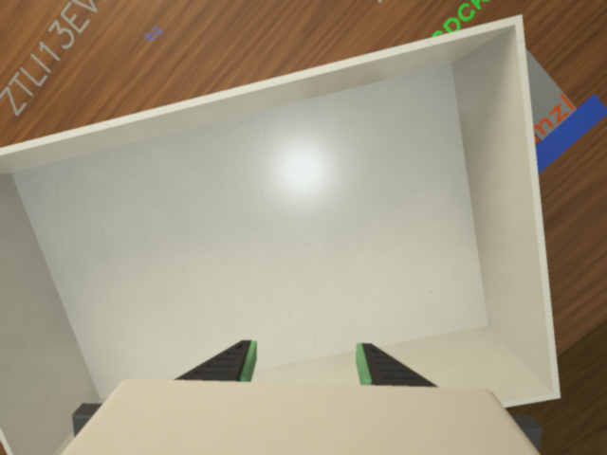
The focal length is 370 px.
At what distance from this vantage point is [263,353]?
0.27 metres

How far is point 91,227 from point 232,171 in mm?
106

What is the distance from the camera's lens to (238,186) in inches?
9.53

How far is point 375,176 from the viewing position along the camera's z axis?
23.8 cm

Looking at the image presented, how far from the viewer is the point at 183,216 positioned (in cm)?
24.8

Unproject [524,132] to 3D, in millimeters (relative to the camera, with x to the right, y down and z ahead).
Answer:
(96, -41, 160)

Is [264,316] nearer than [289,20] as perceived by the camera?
No

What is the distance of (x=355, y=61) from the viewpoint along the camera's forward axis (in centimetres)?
15.6

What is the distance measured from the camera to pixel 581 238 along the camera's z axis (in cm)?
24.5

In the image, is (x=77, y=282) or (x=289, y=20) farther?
(x=77, y=282)

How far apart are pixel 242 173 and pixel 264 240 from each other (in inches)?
1.83

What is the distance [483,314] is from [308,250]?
0.423 feet

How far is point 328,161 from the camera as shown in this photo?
9.31 inches

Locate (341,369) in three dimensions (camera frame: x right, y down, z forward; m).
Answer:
(0.026, 0.095, 0.247)

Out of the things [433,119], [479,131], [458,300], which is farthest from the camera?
[458,300]

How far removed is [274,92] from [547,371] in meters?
0.20

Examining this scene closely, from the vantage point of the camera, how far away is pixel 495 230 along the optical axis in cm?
21.2
